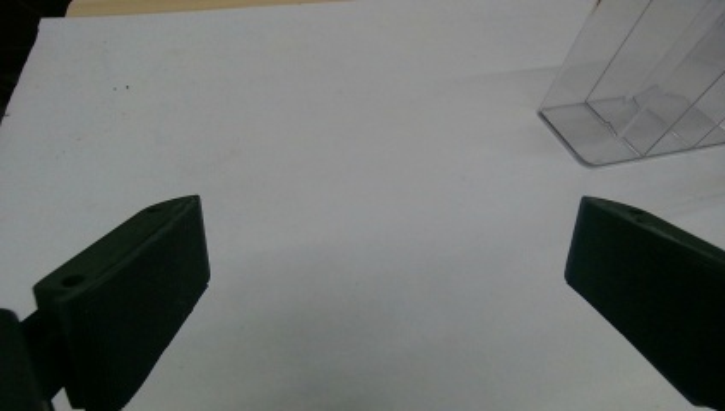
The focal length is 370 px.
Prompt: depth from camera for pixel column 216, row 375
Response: 143 millimetres

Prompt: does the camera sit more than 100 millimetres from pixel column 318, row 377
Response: yes

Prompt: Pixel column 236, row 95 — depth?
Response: 250 millimetres

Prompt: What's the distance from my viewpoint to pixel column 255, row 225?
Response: 187 millimetres

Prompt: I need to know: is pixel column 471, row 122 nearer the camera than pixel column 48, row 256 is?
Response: no

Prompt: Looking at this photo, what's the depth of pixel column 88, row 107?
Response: 232 millimetres

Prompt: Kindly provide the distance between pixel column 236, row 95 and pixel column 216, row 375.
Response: 179 millimetres

